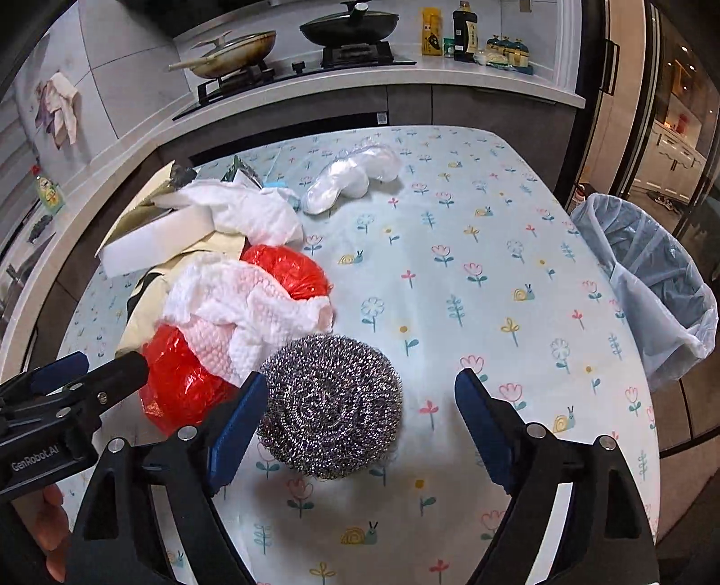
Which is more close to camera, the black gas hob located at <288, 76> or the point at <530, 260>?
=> the point at <530, 260>
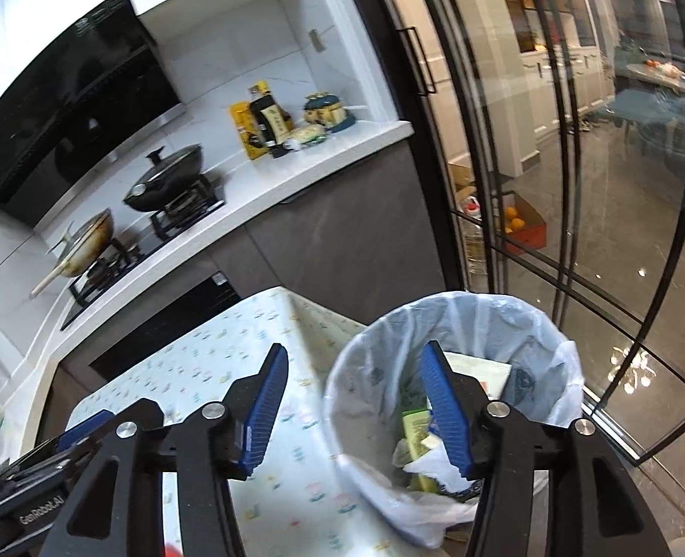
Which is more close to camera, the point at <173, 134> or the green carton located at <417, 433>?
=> the green carton located at <417, 433>
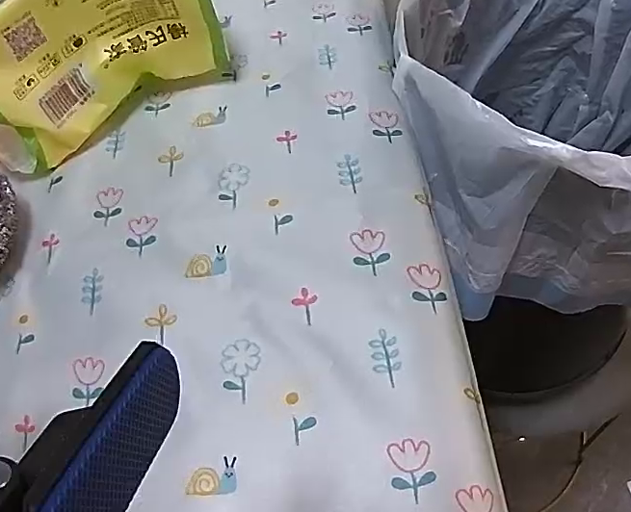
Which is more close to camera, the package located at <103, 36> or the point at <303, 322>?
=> the point at <303, 322>
